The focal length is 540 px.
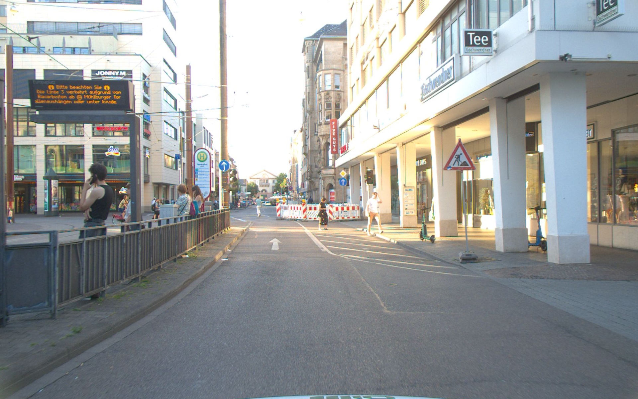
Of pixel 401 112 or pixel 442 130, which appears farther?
pixel 401 112

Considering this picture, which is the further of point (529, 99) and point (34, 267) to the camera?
point (529, 99)

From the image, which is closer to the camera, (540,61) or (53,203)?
(540,61)

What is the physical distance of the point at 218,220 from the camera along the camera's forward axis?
20.3m

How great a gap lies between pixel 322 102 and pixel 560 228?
57467 mm

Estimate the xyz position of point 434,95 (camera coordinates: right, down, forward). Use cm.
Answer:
(376, -328, 1829)

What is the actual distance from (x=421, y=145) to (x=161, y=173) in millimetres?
50684

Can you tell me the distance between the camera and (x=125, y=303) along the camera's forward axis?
7.22 meters

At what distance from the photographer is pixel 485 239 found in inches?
754

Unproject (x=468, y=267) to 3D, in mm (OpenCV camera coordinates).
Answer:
(3404, 1613, 12687)

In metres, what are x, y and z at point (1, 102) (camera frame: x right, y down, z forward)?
(-3.41, -0.95, 5.68)

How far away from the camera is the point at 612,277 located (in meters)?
10.4

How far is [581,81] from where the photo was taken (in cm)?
1236

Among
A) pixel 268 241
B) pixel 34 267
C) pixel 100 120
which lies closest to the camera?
pixel 34 267

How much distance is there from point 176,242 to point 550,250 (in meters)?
8.66

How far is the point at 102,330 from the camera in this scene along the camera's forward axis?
5879 millimetres

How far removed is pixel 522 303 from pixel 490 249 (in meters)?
7.95

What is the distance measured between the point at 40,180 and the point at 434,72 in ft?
198

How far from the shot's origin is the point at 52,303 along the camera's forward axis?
19.8 feet

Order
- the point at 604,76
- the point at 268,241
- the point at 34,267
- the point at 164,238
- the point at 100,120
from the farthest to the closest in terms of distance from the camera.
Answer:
1. the point at 268,241
2. the point at 604,76
3. the point at 164,238
4. the point at 100,120
5. the point at 34,267

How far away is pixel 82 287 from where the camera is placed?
676 centimetres

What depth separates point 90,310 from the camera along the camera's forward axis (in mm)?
6662

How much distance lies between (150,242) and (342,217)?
28.8 m
